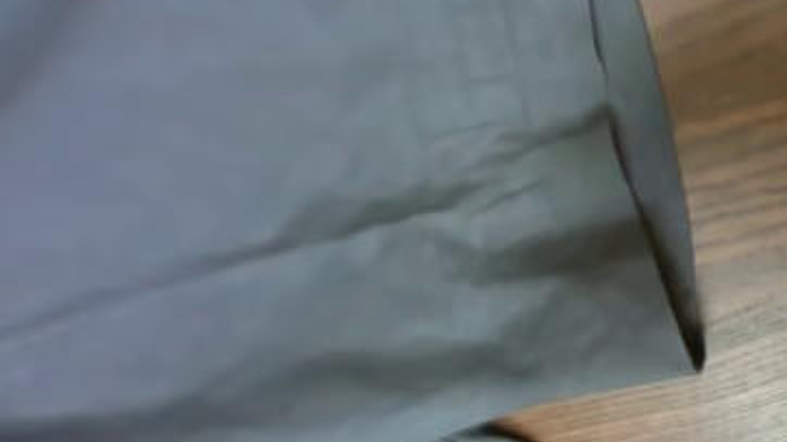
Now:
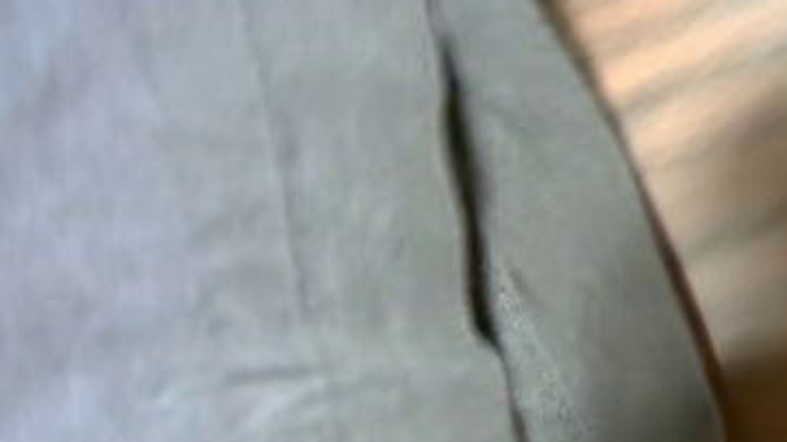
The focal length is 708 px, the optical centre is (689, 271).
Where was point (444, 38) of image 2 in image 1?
out of view
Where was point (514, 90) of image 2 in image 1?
out of view
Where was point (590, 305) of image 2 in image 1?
out of view
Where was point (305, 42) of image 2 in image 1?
out of view
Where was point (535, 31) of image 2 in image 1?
out of view
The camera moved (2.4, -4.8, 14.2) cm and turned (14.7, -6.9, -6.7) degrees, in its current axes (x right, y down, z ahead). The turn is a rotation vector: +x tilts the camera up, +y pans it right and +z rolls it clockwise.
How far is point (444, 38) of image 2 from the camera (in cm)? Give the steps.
In image 1: out of view, so can't triangulate
Estimated depth ≈ 10.2 cm
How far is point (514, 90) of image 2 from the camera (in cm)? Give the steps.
In image 1: out of view, so can't triangulate
Estimated depth ≈ 10.1 cm
